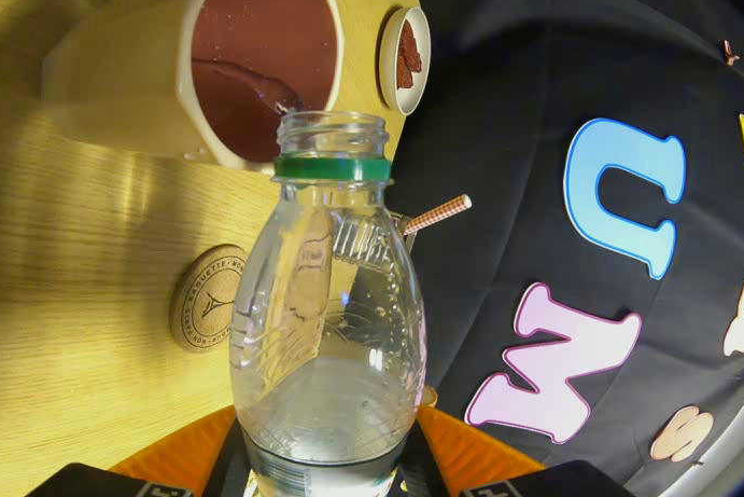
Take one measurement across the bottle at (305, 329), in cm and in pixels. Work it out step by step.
True size ≈ 5.6 cm
Endpoints: (232, 329), (423, 329)
Apparent size = 423 - 232 = 191 px
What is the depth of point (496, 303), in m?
0.584
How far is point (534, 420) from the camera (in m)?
0.557
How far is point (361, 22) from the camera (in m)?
0.341
